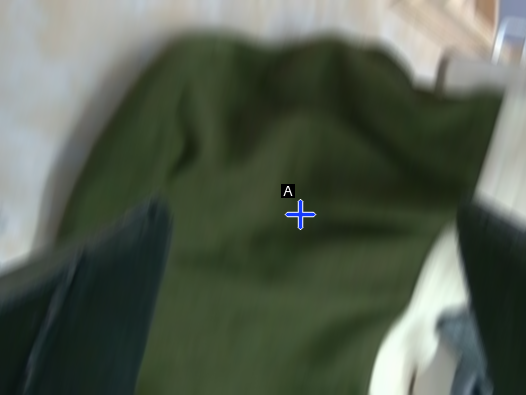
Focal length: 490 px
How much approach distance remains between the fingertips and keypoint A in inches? approx. 2.6 inches
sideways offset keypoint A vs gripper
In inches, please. 0.3 inches to the left
